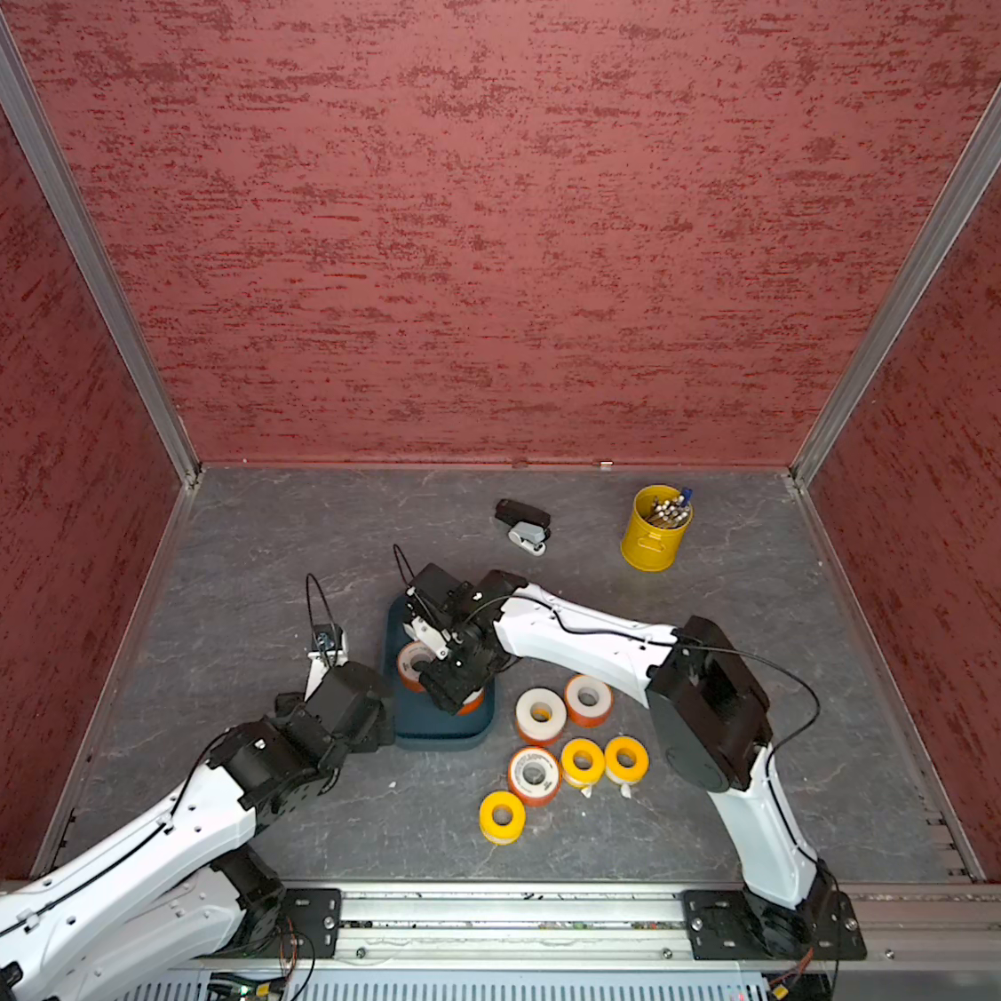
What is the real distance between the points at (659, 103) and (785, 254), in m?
0.301
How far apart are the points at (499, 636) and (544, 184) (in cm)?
60.8
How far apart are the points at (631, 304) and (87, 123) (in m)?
0.773
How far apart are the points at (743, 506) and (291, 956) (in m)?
0.991
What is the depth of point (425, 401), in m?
1.147
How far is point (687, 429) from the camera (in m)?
1.200
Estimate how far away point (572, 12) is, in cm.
71.5
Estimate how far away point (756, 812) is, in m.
0.579
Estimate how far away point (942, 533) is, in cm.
91.9
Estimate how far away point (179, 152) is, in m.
0.832
